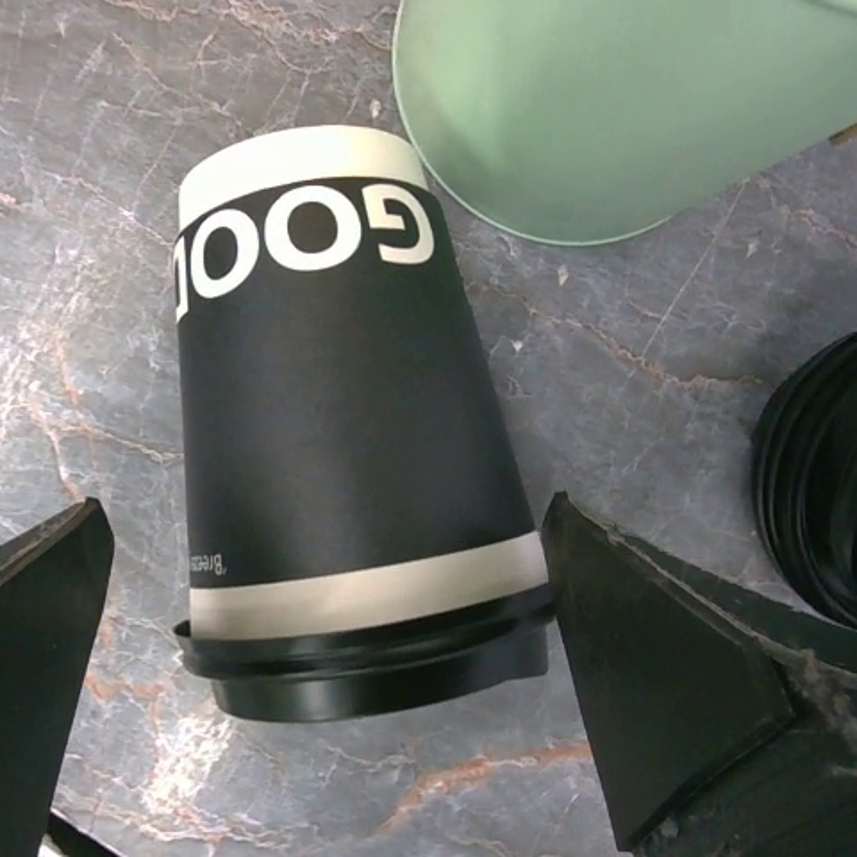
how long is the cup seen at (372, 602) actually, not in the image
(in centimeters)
11.9 cm.
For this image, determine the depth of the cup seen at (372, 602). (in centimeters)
14.1 cm.
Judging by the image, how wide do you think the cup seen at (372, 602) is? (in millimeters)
66 mm.
